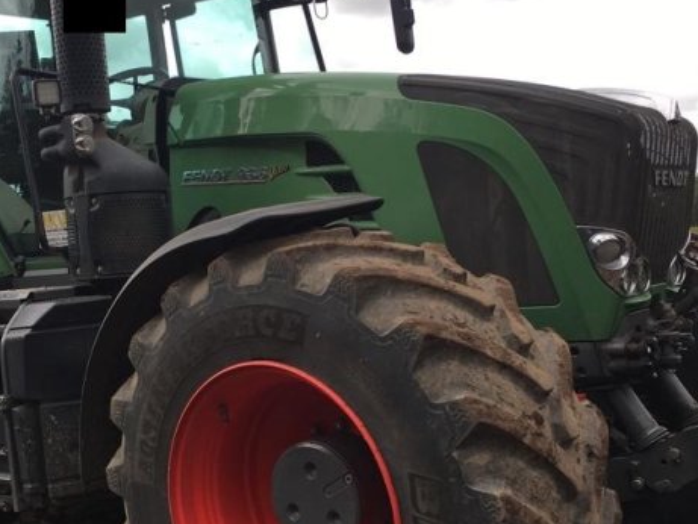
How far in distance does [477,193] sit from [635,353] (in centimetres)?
65

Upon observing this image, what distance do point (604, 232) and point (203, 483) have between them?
1359 mm

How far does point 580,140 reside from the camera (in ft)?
10.4

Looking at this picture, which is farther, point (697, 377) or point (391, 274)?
point (697, 377)

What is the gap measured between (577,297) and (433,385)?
0.90m

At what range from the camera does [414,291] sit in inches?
98.6

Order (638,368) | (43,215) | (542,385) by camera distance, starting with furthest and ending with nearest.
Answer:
(43,215) → (638,368) → (542,385)

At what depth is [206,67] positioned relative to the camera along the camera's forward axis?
4.17 metres

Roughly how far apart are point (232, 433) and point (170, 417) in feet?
0.63

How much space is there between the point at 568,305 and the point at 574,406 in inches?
25.8

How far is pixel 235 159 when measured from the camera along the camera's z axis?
3.49m

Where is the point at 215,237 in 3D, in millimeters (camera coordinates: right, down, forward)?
(-345, -65, 2741)

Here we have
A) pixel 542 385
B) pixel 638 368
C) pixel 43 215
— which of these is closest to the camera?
pixel 542 385

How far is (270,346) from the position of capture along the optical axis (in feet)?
8.67

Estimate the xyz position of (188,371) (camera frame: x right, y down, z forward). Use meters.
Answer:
(-0.42, 0.29, 2.77)

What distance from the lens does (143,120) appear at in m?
3.79

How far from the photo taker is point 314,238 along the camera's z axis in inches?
108

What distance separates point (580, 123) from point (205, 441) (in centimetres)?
142

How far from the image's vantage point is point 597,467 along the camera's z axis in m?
2.50

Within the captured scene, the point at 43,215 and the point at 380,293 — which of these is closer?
the point at 380,293

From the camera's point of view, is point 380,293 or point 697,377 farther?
point 697,377

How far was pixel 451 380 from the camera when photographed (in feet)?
7.78

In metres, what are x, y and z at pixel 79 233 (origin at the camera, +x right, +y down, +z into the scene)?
(-0.88, -0.09, 3.44)
